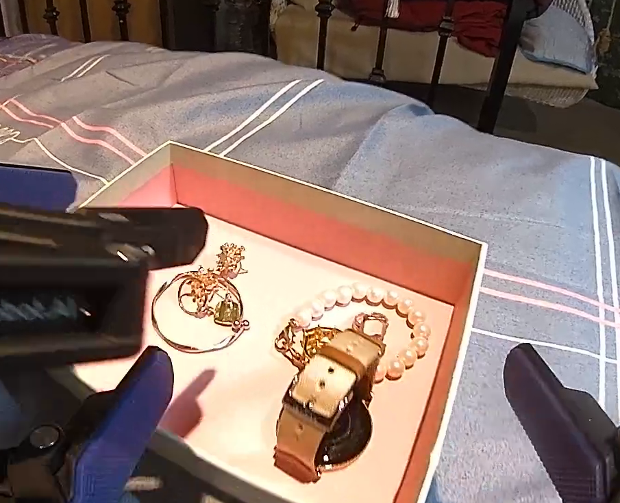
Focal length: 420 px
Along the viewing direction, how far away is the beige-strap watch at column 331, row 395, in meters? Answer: Estimated at 0.131 m.
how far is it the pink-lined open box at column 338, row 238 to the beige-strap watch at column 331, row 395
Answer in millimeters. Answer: Looks like 119 mm.
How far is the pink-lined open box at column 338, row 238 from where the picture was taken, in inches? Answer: About 9.3 in.
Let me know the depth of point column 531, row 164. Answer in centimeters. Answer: 33.2 cm or so.
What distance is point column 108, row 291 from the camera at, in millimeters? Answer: Maybe 68 mm.
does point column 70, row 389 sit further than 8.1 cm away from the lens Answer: yes
